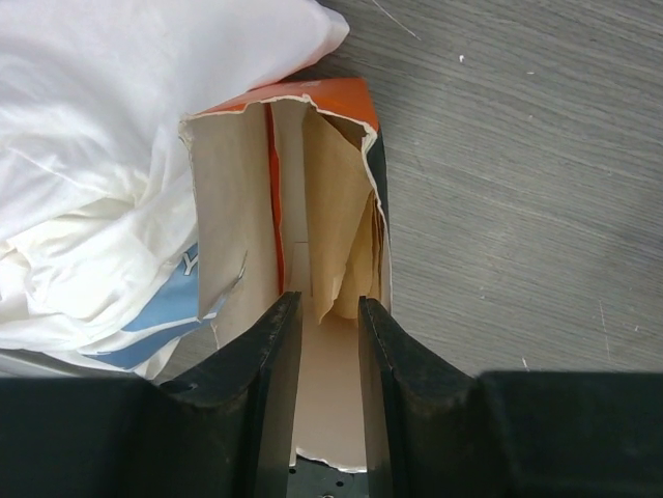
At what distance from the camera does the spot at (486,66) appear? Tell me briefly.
It's roughly 23.0 centimetres from the lens.
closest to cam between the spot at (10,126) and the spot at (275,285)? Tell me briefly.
the spot at (10,126)
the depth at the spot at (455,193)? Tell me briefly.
It's roughly 26.0 centimetres from the lens.
